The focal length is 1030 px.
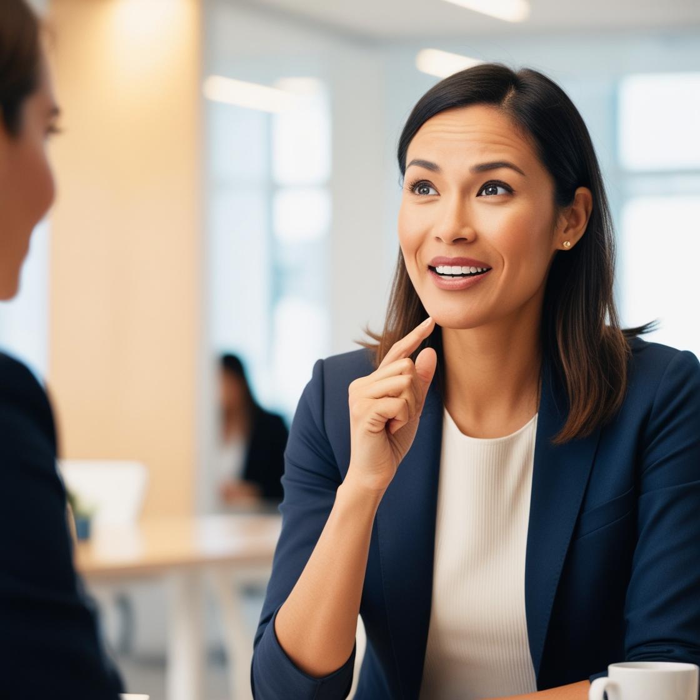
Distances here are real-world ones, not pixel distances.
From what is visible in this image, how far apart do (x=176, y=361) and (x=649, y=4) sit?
3.69 metres

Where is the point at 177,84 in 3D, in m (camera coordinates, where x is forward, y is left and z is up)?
(6.06, 1.02, 1.57)

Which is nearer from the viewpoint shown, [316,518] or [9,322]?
[316,518]

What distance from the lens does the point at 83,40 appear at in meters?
6.13

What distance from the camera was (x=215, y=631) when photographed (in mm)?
6387

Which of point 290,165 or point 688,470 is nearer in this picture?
point 688,470

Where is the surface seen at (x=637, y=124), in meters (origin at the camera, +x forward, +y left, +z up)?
(6.89, -1.93, 1.51)

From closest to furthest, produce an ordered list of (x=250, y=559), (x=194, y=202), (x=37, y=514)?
(x=37, y=514), (x=250, y=559), (x=194, y=202)

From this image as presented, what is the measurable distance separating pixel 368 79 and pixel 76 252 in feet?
7.66

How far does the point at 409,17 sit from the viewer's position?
6.68 meters

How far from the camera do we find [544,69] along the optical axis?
667cm

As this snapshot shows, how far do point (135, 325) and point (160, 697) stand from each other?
2185mm

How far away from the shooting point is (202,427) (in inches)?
241

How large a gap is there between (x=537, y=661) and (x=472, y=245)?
64cm

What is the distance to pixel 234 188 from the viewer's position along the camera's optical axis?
255 inches

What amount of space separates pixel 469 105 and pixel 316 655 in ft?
2.93

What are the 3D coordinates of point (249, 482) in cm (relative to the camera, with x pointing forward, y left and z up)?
(607, 60, -78)

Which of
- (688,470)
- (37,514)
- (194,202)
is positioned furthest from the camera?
(194,202)

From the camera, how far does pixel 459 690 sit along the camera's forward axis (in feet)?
5.28

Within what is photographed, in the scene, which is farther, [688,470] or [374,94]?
[374,94]

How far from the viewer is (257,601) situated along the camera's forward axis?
6395mm

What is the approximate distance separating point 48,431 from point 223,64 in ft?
19.0

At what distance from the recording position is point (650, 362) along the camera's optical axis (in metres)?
1.67
